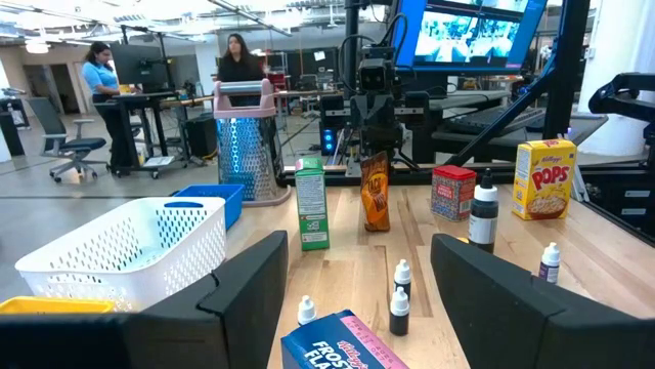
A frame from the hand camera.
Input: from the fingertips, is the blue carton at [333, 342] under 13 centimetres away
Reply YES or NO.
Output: YES.
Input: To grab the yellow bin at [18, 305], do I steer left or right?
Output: Left.
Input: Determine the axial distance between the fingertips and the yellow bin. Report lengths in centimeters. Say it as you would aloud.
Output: Sixteen centimetres.
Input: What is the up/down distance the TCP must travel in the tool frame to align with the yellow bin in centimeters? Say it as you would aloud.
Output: Sixteen centimetres down.
